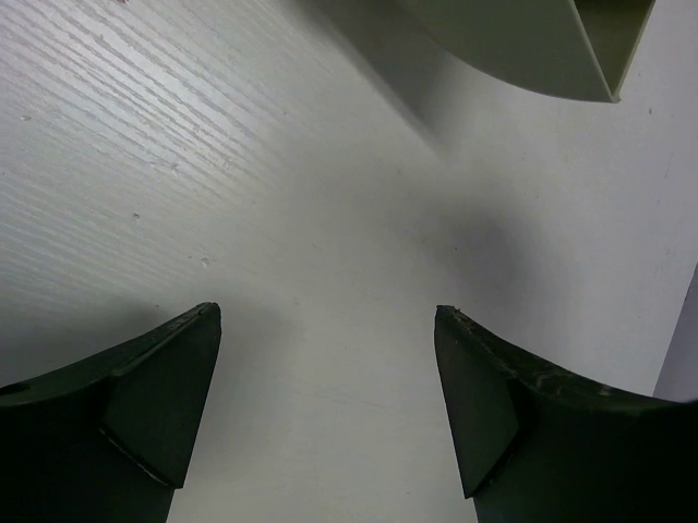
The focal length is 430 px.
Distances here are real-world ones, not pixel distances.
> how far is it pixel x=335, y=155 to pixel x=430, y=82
Approximately 83 mm.
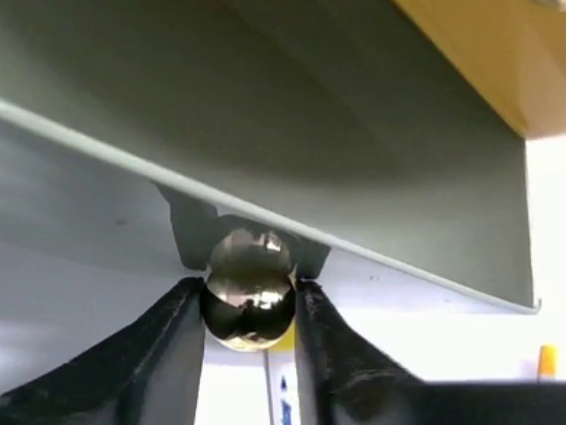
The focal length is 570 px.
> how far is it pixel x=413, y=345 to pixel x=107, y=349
Approximately 258 mm.
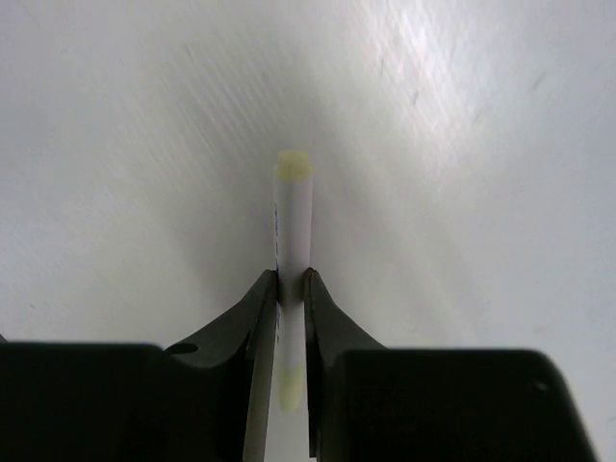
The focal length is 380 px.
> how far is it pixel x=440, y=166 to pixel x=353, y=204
Approximately 47 mm.
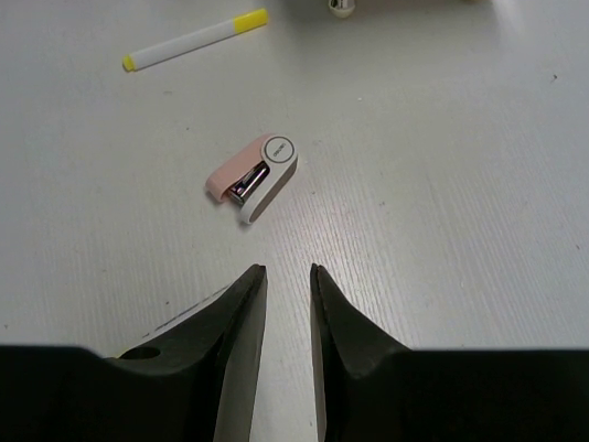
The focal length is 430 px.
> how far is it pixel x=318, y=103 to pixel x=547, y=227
Approximately 208 mm.
